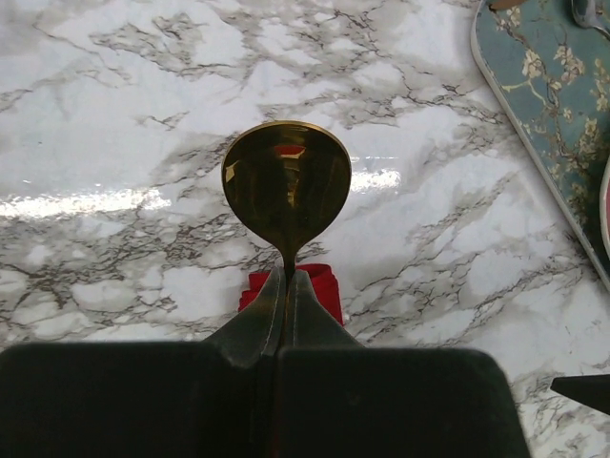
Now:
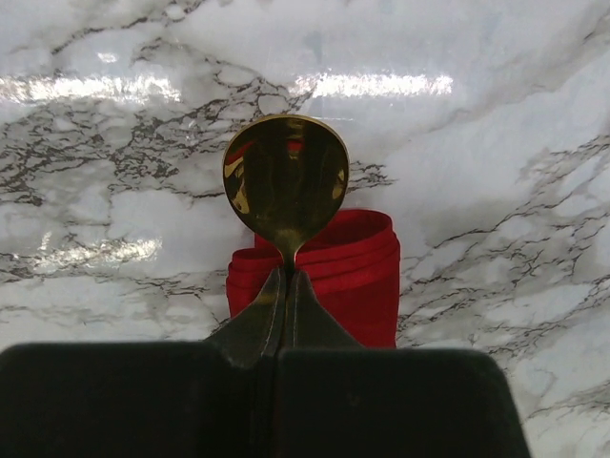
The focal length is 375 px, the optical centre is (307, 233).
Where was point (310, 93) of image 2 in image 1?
hidden
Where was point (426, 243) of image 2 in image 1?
[355, 288]
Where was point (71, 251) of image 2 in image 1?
[138, 307]
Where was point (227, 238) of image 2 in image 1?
[230, 292]
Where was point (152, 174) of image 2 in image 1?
[187, 257]
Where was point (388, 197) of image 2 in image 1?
[326, 259]
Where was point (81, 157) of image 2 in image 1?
[148, 250]
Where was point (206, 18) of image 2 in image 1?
[216, 174]
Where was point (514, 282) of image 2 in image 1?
[420, 311]
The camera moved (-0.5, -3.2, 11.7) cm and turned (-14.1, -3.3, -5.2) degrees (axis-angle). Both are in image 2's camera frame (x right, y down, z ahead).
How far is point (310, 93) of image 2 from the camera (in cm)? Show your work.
In image 1: hidden, so can't triangulate
Depth by eye ≈ 15.8 cm
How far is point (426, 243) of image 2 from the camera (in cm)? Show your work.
In image 1: (355, 288)
Lens distortion: small
With the camera's turn undone = (355, 288) rotated by (14.1, 3.3, 5.2) degrees = (376, 201)
Disparity in x = 376 - 426 = -50 px
Pixels from centre = 376 - 307 = 69 px
Depth = (focal length * move right - pixels from centre * move ahead) / disparity = (375 * (-0.5) - 69 * 11.7) / (-50) = (-187.5 - 807.3) / (-50) = -994.8 / (-50) = 19.9 cm
